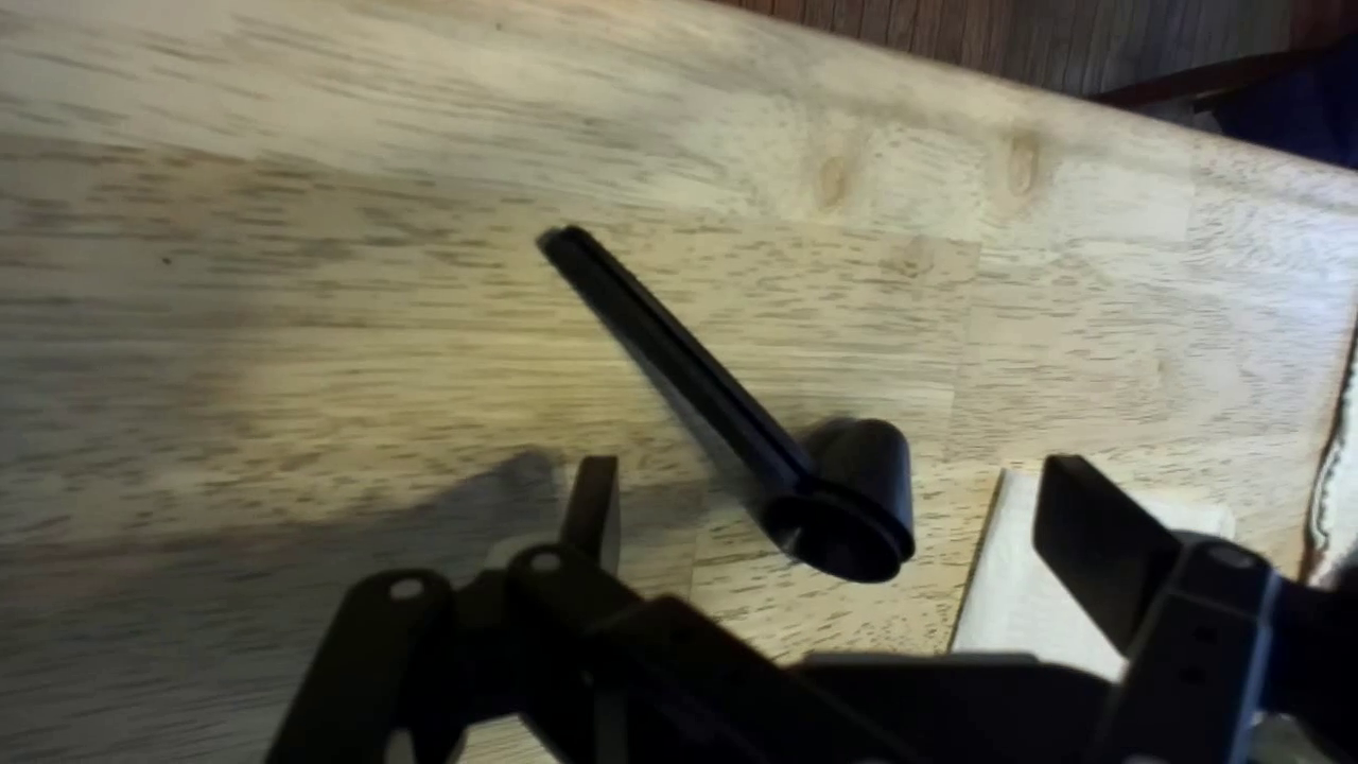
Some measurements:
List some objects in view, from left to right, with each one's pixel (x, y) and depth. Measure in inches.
1. black plastic scoop: [842, 507]; 6.8 in
2. white paper napkin: [1013, 602]; 9.9 in

